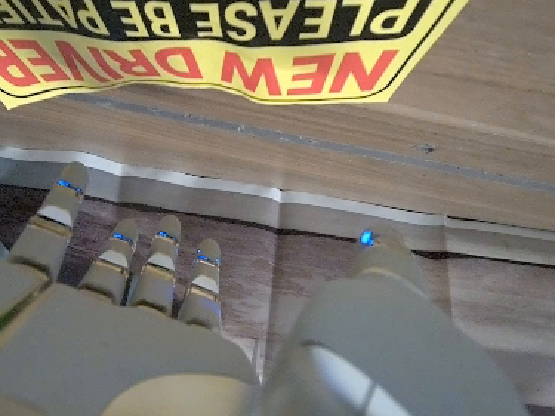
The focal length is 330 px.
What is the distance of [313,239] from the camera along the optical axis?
1.621ft

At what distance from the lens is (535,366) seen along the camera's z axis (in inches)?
19.56

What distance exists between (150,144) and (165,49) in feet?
0.634

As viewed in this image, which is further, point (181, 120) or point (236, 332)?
point (236, 332)

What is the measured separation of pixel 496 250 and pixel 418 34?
465mm

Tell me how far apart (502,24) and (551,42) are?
0.025 meters

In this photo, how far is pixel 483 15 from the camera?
0.156 meters

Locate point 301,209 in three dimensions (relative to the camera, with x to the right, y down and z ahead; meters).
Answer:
(0.028, 0.003, 0.503)

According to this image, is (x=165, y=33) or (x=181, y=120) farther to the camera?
(x=181, y=120)

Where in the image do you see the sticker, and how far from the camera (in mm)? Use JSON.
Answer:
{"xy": [172, 21], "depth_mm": 149}

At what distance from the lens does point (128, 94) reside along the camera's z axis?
0.234 metres

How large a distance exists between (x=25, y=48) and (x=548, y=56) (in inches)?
10.44

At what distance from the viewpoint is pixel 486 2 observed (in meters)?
0.149

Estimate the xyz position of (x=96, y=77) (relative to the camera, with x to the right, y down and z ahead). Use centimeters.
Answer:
(-11.9, -8.0, 19.9)

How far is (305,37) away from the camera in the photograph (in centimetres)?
16.0

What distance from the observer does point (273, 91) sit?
205 millimetres

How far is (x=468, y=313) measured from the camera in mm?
506

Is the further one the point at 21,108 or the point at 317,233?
the point at 317,233
